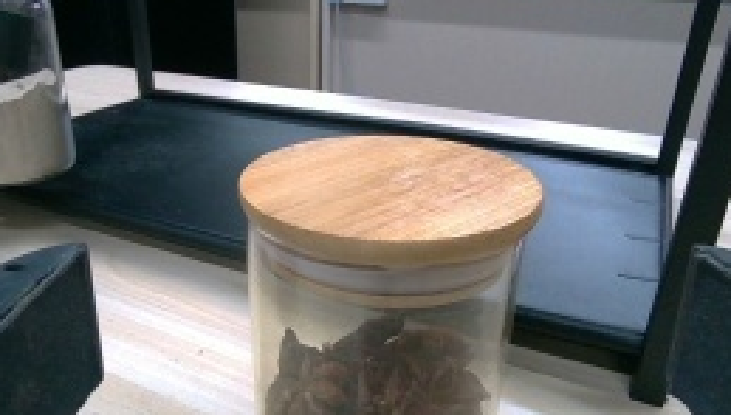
<question>Depth check: which is nearer the camera, the spot at 574,263 or the spot at 424,80?</question>
<answer>The spot at 574,263</answer>
<question>Would the spot at 275,354 be more than 0.11 m from the camera in this shot? (yes/no)</question>
<answer>Yes</answer>
<question>Looking at this photo, what's the depth of the spot at 438,151 in metres? No need to be exact.</question>
<answer>0.16 m</answer>
<question>Is the spot at 673,252 in excess of 0.1 m from the lens? (yes/no)</question>
<answer>Yes</answer>
